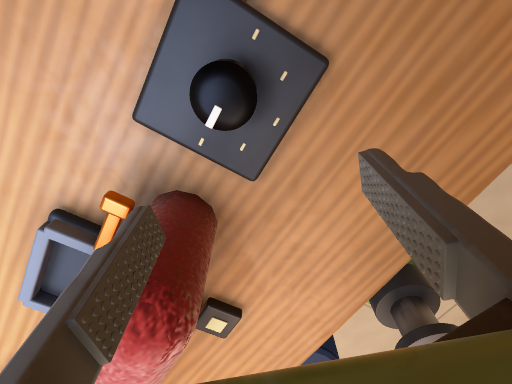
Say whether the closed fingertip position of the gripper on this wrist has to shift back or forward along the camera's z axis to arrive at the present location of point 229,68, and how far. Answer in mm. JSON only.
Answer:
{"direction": "forward", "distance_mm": 63}

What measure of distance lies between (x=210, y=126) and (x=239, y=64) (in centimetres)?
5.1

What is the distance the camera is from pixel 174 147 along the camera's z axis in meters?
0.282

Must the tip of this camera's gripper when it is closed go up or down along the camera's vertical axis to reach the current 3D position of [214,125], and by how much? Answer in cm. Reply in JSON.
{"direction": "up", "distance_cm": 5.6}

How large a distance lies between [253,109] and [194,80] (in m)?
0.049

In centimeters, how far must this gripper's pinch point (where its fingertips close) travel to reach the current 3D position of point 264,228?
18.4

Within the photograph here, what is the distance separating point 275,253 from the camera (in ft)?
1.123

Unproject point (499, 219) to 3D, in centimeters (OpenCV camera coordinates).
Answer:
(101.3, 11.4, 120.3)

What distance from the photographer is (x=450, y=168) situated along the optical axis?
0.294 metres

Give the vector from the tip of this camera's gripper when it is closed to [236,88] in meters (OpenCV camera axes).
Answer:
(-0.014, -0.080, 0.067)

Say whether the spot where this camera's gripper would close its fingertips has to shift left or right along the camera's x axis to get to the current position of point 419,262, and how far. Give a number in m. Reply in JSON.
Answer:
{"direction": "right", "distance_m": 0.053}

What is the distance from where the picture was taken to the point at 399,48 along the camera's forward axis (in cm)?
24.3

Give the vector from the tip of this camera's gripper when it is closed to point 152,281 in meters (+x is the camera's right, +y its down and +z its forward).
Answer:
(-0.069, 0.057, 0.047)

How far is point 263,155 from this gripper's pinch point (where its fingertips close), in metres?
0.133

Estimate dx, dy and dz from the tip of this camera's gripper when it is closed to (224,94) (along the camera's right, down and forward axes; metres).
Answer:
(-0.023, -0.076, 0.069)

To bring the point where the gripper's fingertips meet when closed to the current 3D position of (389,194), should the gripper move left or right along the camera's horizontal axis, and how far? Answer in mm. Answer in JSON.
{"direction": "right", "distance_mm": 49}

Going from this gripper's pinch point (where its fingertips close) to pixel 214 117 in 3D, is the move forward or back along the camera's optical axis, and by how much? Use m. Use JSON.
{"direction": "forward", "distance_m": 0.074}

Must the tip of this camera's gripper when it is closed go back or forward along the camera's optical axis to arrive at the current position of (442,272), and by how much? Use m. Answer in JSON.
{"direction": "back", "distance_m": 0.067}

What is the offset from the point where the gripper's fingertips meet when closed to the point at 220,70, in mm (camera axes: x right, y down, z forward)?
(-25, -91, 63)

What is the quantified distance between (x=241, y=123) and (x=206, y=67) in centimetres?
4.8
